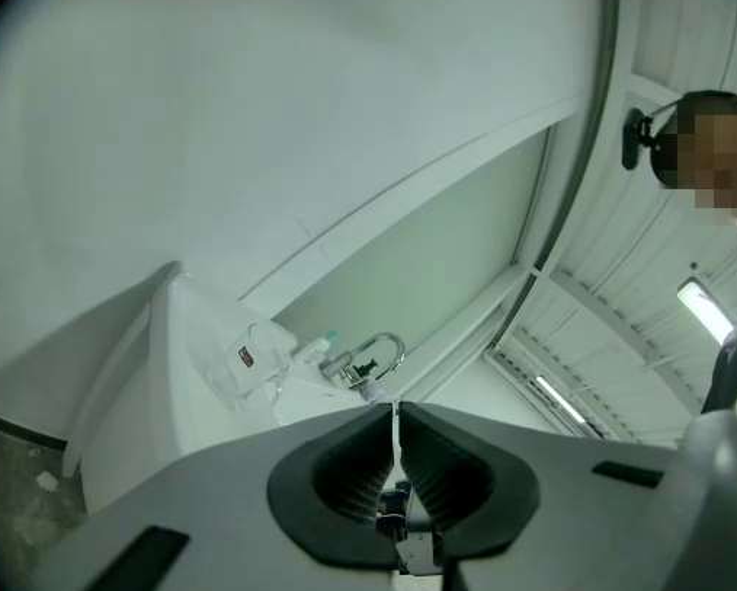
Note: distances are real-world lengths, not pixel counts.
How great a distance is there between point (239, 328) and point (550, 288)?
9.062 ft

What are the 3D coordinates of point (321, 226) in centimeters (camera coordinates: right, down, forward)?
(-9.1, -13.3, 41.6)

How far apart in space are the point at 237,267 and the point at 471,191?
3.164 feet

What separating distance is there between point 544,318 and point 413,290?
237.6 centimetres

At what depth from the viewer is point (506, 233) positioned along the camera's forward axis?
1401 millimetres

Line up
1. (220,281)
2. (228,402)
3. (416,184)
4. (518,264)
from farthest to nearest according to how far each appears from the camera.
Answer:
(518,264)
(416,184)
(220,281)
(228,402)

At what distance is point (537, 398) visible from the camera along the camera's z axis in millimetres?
3023

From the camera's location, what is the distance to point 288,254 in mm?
411

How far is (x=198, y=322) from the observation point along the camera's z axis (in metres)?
0.32

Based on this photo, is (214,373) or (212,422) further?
(214,373)

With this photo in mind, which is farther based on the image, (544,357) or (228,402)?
(544,357)

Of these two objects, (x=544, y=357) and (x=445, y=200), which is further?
(x=544, y=357)

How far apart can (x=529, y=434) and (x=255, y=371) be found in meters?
0.29

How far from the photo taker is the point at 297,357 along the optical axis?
53.3 cm

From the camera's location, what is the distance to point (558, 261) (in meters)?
1.68

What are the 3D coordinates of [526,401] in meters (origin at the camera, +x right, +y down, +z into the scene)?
(2.861, 1.953, 3.154)

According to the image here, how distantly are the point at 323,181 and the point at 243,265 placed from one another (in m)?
0.20

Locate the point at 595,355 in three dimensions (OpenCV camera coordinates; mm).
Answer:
(2797, 751, 1837)

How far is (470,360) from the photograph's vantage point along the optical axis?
3217 mm

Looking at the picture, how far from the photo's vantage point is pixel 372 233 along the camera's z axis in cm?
49.4

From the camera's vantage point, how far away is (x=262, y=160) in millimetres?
285

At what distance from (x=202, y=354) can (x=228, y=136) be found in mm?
302

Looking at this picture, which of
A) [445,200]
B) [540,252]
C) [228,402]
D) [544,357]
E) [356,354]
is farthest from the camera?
[544,357]
